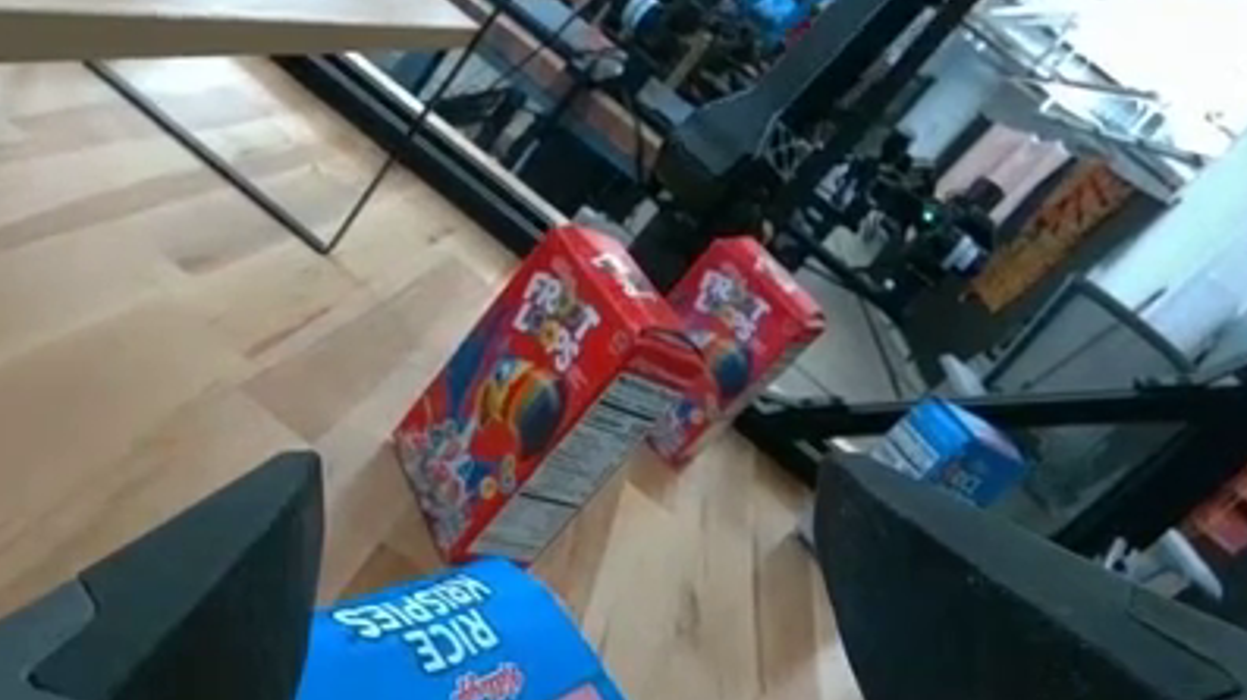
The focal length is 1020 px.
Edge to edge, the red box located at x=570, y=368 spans 8 cm.
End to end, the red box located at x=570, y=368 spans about 13 cm.
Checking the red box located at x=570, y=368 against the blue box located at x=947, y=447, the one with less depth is the red box.
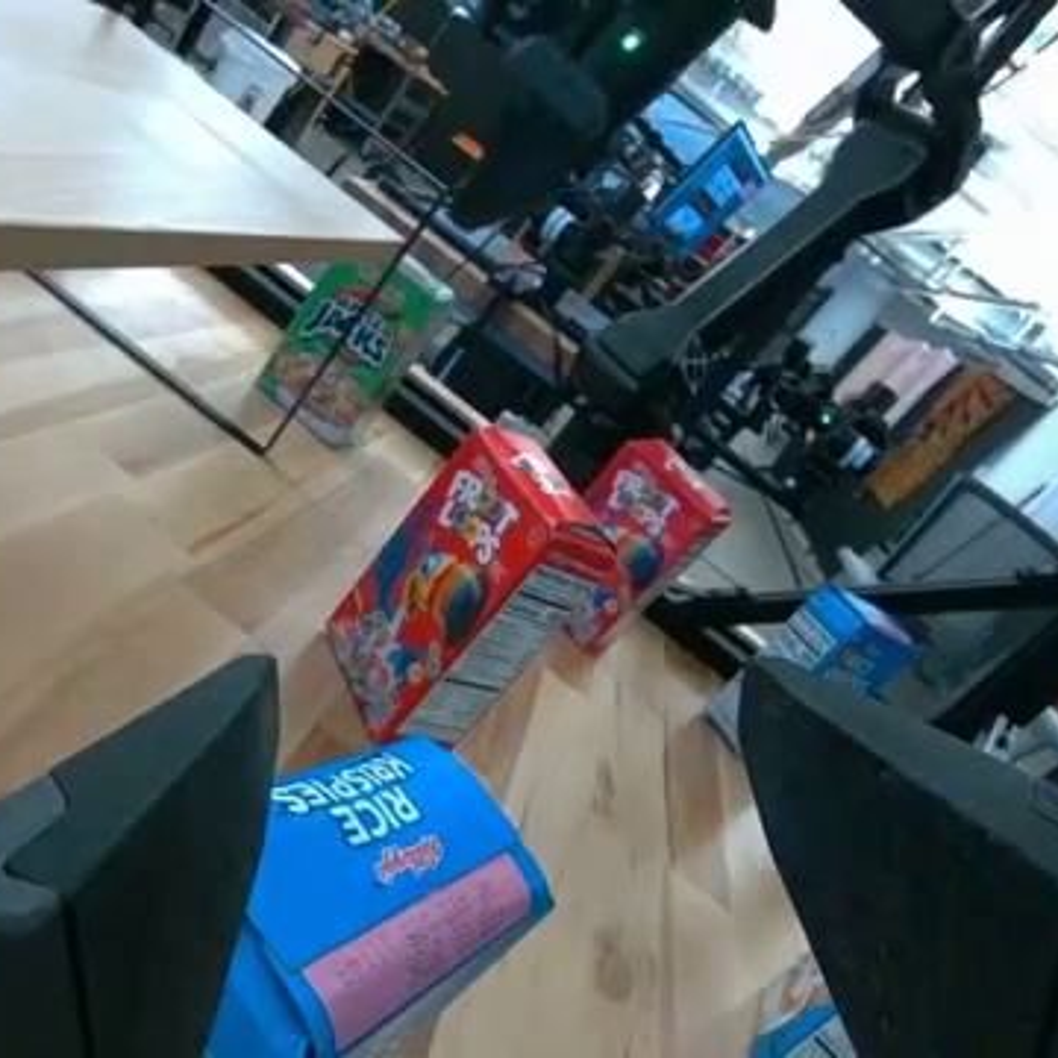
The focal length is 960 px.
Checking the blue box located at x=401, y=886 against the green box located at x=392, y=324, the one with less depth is the blue box.
